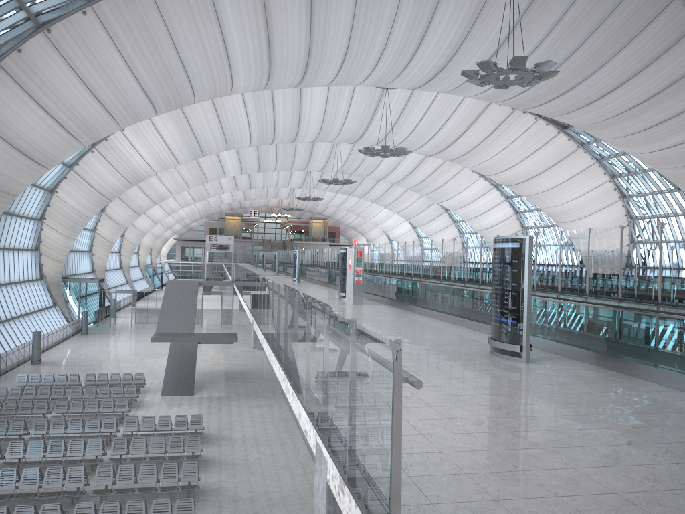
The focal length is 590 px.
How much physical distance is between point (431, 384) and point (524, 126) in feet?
146

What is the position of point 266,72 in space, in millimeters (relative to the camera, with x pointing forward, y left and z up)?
(30866, 3950, 9589)

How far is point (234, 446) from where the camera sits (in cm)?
2010

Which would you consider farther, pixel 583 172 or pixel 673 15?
pixel 583 172

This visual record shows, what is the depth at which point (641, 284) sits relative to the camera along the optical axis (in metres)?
10.2

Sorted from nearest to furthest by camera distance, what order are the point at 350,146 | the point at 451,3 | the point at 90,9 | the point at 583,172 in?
1. the point at 90,9
2. the point at 451,3
3. the point at 583,172
4. the point at 350,146

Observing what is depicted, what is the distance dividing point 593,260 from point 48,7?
21.3 meters

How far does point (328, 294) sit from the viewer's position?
24.4 m

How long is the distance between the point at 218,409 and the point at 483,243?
14.1 meters

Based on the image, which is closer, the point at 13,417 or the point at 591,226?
the point at 13,417

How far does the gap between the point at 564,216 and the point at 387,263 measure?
118 ft

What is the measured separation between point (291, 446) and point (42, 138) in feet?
61.2

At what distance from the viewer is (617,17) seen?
93.4ft

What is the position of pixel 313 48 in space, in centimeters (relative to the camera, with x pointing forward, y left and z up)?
(2925, 143, 1027)

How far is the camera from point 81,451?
17430 millimetres

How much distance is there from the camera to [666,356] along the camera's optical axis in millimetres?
7482

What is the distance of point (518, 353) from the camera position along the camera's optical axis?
8.79 meters

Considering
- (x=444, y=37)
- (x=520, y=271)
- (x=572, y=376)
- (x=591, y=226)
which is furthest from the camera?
(x=591, y=226)

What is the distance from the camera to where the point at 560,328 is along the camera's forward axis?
980 centimetres

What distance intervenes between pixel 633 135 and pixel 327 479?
3818 centimetres

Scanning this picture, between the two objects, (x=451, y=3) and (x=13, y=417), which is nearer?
(x=13, y=417)

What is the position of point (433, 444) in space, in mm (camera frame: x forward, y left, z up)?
(4739, -724, -1499)

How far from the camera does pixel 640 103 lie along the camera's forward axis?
33.6m
